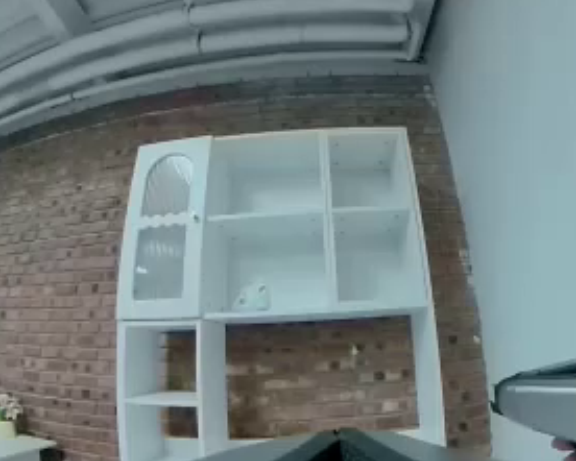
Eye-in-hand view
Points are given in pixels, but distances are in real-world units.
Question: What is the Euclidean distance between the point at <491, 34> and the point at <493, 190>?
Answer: 587 mm

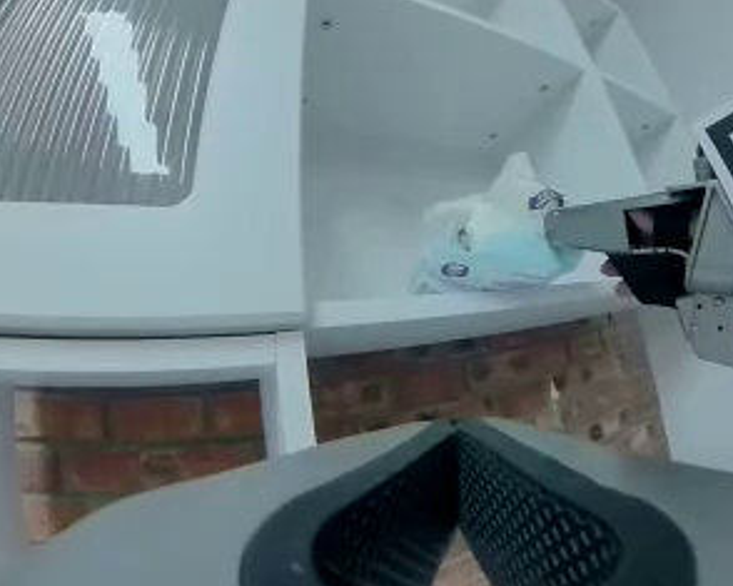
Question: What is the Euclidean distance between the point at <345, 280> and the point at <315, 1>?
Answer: 318 mm

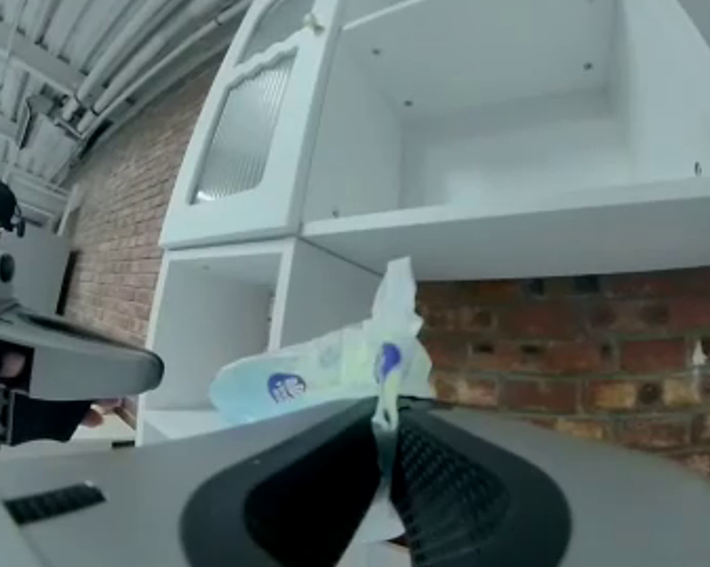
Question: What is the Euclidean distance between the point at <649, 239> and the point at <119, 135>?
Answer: 2931 mm

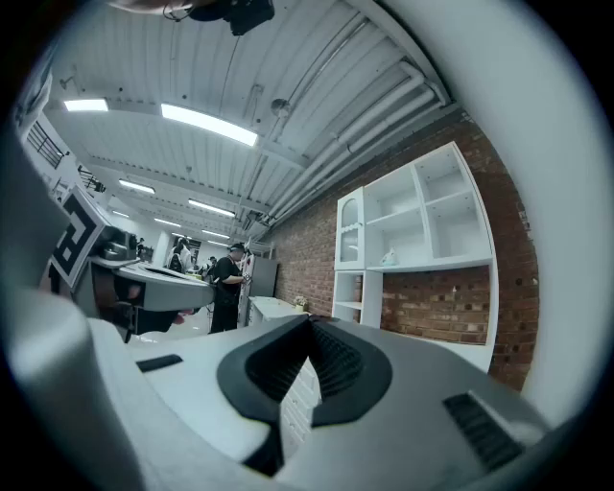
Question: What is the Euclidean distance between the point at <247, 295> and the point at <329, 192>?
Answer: 2381 mm

